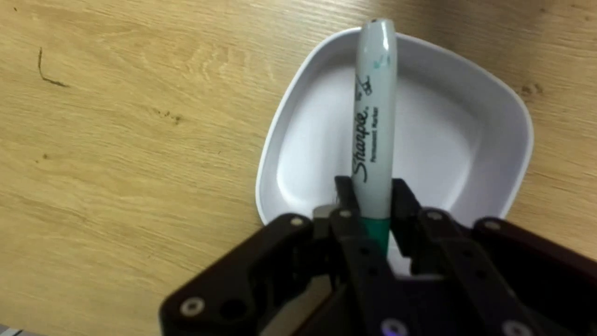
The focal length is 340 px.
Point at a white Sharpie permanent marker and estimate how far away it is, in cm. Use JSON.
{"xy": [376, 116], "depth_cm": 14.7}
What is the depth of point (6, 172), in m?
0.339
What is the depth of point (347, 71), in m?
0.292
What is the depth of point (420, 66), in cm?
26.8
